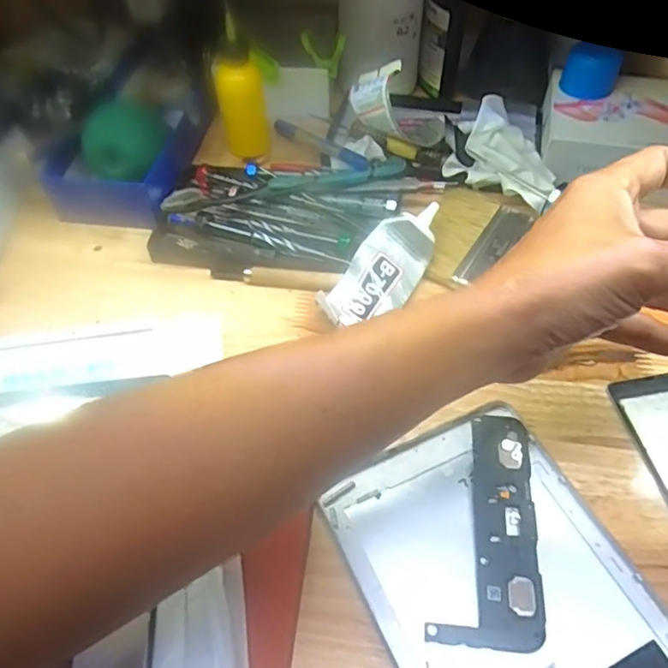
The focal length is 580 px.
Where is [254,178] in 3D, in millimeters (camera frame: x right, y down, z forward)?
(-60, -118, 437)

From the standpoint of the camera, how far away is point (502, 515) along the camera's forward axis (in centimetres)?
29.5

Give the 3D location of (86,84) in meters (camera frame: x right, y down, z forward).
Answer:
(-0.200, -0.201, 0.465)

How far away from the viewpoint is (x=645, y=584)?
274 millimetres

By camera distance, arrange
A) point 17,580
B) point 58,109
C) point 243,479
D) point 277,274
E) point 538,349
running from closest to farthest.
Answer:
point 17,580
point 243,479
point 538,349
point 277,274
point 58,109

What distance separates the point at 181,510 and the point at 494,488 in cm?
17.8

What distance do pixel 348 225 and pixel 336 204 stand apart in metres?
0.02

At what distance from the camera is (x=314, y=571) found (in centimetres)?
28.4

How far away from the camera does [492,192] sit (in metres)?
0.44

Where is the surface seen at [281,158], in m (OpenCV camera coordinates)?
(-0.045, -0.150, 0.491)

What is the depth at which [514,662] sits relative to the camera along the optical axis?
257 millimetres

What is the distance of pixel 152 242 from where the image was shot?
0.41m

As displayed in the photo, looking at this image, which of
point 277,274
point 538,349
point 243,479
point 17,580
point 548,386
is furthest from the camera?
point 277,274

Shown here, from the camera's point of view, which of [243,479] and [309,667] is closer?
[243,479]

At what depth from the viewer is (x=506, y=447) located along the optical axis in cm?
31.3

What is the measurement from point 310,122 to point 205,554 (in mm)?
394

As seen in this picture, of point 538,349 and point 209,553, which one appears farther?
point 538,349

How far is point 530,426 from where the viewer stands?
326 millimetres

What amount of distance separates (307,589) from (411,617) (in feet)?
0.17

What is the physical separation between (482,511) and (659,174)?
0.18 m

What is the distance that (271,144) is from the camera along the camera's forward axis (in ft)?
1.61

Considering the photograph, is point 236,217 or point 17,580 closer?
point 17,580

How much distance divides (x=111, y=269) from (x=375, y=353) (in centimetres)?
26.8
